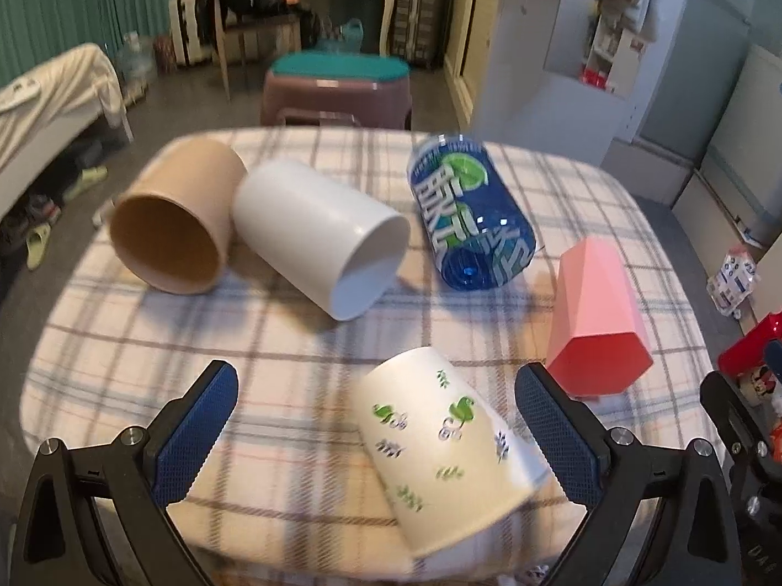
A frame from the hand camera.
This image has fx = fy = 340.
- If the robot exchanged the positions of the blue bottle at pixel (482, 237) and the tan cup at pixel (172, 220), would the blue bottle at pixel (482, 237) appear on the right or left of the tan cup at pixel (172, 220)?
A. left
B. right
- A. left
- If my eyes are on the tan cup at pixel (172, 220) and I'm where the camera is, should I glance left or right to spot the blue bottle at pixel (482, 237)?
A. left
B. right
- B. right
